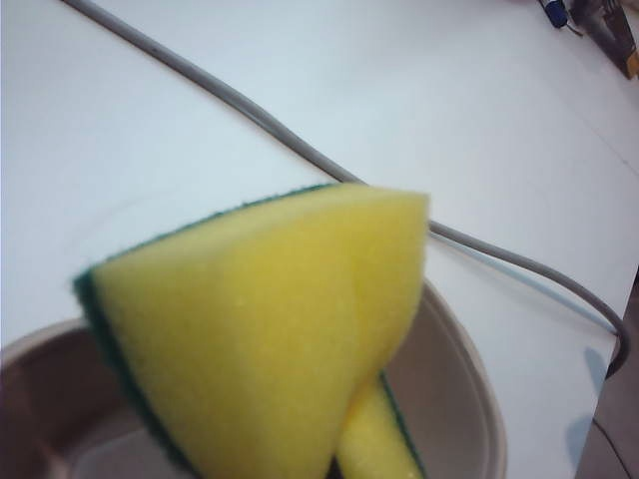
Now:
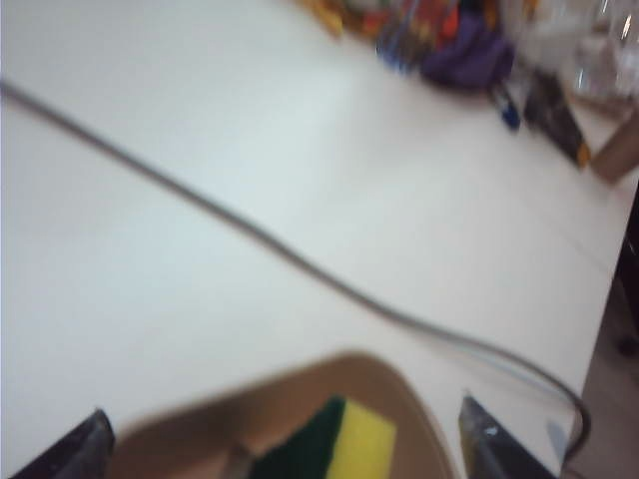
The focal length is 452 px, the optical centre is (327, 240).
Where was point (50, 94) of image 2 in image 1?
out of view
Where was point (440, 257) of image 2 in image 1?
[474, 160]
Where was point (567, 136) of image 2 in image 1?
[618, 39]
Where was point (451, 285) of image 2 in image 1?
[485, 193]
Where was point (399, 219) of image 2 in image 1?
[428, 112]
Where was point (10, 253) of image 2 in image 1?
out of view
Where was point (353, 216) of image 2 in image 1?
[375, 103]
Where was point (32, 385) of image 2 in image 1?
out of view
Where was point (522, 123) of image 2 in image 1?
[569, 20]
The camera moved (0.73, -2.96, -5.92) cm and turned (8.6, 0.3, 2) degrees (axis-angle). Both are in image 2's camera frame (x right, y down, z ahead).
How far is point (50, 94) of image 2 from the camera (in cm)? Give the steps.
In image 1: out of view, so can't triangulate
Depth ≈ 33.8 cm
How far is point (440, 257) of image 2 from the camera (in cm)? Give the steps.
In image 1: (474, 160)
Lens distortion: small
Without the rotation = (474, 160) rotated by (-8.6, -0.3, -2) degrees = (467, 224)
Shift in y = 224 - 257 = -33 px
Pixels from centre = 224 - 240 = -16 px
Depth = (focal length × move down - pixels from centre × move ahead) / shift = (452 × (-2.96) - (-16) × (-5.92)) / (-33) = (-1337.92 - 94.72) / (-33) = -1432.64 / (-33) = 43.4 cm
